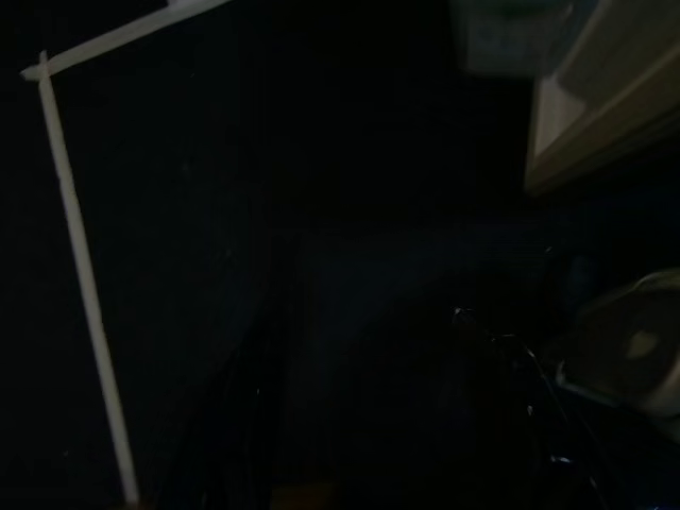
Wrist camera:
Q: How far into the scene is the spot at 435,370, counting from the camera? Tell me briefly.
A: The spot at 435,370 appears at a camera distance of 157 millimeters.
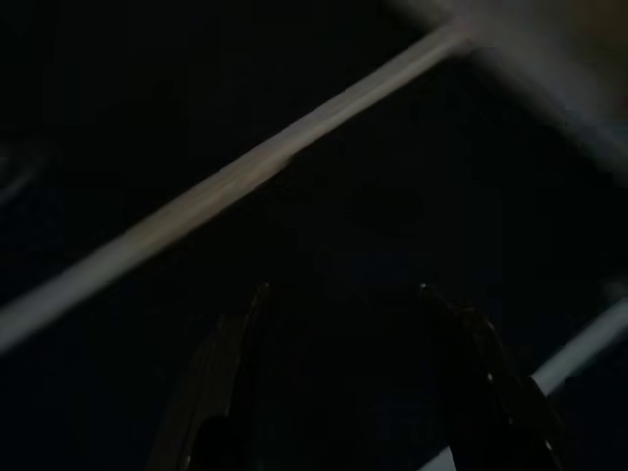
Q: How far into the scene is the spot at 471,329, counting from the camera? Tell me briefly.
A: The spot at 471,329 appears at a camera distance of 74 millimeters.
